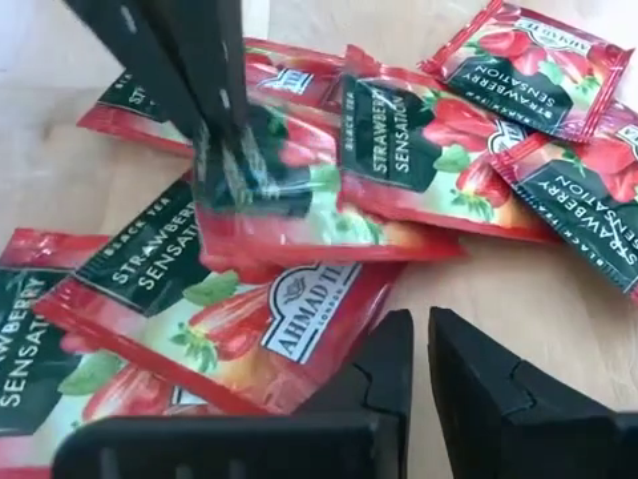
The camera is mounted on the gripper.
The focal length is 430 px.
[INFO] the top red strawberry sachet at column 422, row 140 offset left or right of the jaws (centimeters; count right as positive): +0.4
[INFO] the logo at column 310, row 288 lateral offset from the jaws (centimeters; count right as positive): -2.8
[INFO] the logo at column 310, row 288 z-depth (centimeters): 11.7
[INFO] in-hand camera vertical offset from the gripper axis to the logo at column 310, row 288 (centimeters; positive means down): -0.4
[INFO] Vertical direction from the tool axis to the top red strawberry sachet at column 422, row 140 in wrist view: up
